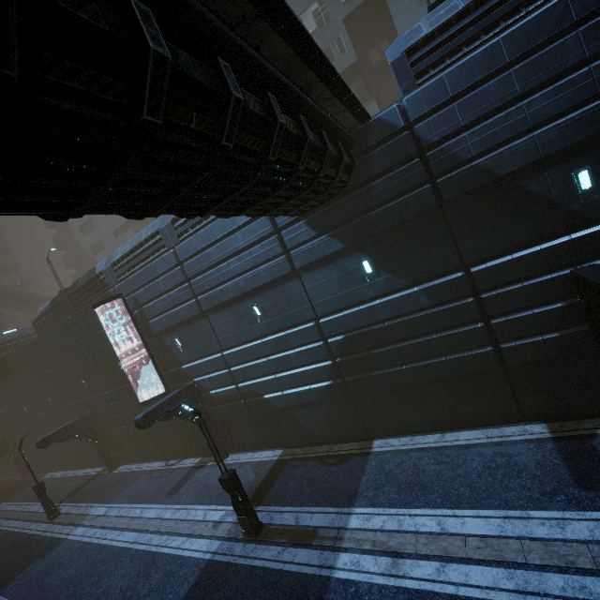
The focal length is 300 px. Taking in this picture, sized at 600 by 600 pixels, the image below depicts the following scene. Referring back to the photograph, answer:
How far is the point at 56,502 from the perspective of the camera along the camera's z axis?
21.9 meters

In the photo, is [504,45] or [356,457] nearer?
[504,45]

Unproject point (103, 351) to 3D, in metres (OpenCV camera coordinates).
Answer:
(-13.40, 3.49, 20.47)

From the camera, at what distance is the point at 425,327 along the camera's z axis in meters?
11.2

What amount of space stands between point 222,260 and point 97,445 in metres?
19.4

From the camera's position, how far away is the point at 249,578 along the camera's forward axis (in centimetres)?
934

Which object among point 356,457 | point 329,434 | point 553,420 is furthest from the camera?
point 329,434

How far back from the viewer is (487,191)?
9516mm

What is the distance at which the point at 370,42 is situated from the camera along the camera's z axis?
2548 cm

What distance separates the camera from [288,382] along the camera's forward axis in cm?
1451

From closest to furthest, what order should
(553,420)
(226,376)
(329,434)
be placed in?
(553,420) < (329,434) < (226,376)

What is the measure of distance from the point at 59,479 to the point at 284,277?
98.0ft

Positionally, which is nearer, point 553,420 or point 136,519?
point 553,420

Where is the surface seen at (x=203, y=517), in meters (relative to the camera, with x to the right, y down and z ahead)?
(-4.22, 9.57, 13.17)

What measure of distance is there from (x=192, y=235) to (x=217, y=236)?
195cm

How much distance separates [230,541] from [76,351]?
717 inches

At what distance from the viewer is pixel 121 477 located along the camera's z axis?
21.3 m

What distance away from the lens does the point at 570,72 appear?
319 inches

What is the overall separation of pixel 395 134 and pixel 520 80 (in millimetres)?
3478

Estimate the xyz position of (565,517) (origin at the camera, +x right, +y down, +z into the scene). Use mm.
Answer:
(6506, 5336, 7344)

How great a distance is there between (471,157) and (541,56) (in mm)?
2739

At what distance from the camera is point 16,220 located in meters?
72.1

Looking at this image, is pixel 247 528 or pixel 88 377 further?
pixel 88 377
